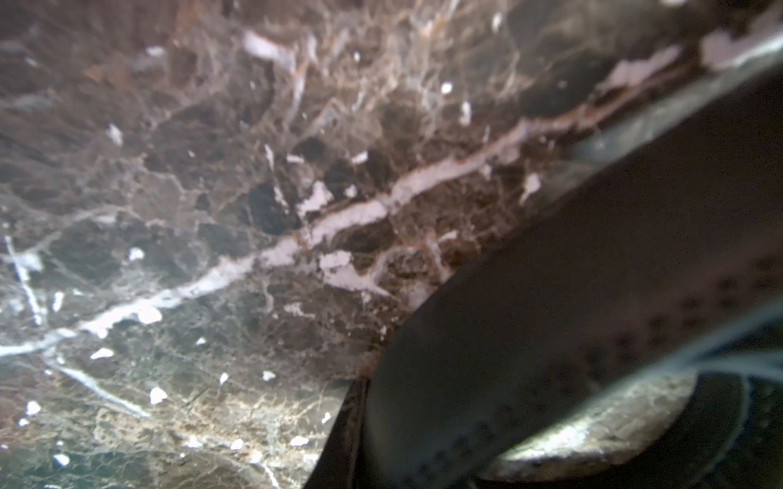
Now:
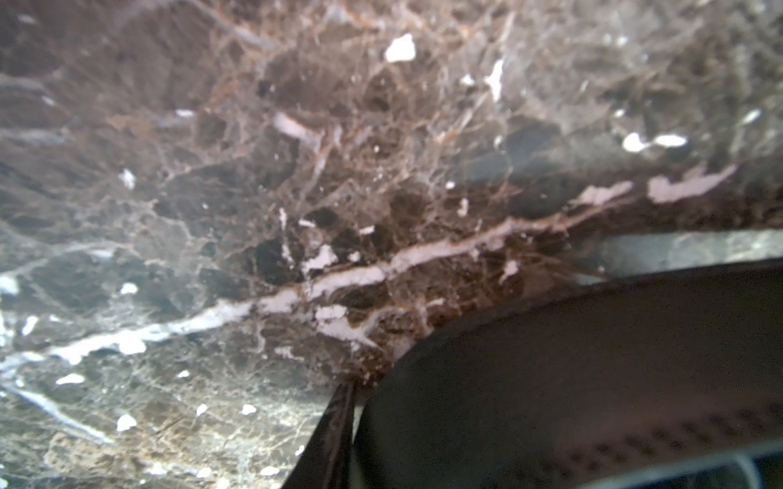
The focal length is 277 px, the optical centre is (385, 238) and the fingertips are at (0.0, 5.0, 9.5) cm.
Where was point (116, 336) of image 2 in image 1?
[133, 306]
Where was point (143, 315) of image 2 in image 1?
[153, 281]
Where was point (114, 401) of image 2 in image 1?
[144, 374]
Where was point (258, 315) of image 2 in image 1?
[262, 270]
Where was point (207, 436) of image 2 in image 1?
[233, 405]
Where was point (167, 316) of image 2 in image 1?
[175, 280]
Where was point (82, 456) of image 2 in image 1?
[125, 430]
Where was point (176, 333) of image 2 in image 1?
[187, 297]
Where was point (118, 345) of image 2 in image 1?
[136, 315]
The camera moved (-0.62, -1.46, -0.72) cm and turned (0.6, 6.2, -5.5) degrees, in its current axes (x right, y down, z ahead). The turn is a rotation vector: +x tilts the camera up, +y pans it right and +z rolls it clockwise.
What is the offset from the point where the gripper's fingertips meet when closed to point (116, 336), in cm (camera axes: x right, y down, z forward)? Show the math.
Match in image 1: (133, 306)
Lens distortion: small
Without the rotation = (133, 306) rotated by (-0.6, -6.2, 5.5) degrees = (65, 288)
Parallax in x = 65 − 116 = -51 px
Pixels from centre = 65 − 385 = -320 px
Depth = (focal length × move right − pixels from centre × move ahead) / parallax = (277 × (-0.62) − (-320) × (-0.72)) / (-51) = (-171.74 − 230.4) / (-51) = -402.14 / (-51) = 7.9 cm
Right of the camera ≈ -7.7 cm
Down from the camera ≈ 2.6 cm
Offset = (right, down, depth) − fingertips = (-7.7, 2.6, 7.9) − (0.0, 5.0, 9.5) = (-7.7, -2.4, -1.6) cm
Between the fingers? no
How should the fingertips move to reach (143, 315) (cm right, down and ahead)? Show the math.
Match in image 1: (153, 281)
Lens distortion: small
Without the rotation = (153, 281) rotated by (-0.6, -6.2, 5.5) degrees = (93, 262)
Parallax in y = 262 − 315 = -53 px
Pixels from centre = 262 − 238 = 24 px
Depth = (focal length × move down − pixels from centre × move ahead) / parallax = (277 × (-1.46) − 24 × (-0.72)) / (-53) = (-404.42 − (-17.28)) / (-53) = -387.14 / (-53) = 7.3 cm
Right of the camera = (x − centre x) × depth / focal length = (143 − 385) × 7.3 / 277 = -6.4 cm
Down from the camera = (y − centre y) × depth / focal length = (315 − 238) × 7.3 / 277 = 2.0 cm
Offset = (right, down, depth) − fingertips = (-6.4, 2.0, 7.3) − (0.0, 5.0, 9.5) = (-6.4, -3.0, -2.2) cm
Between the fingers? no
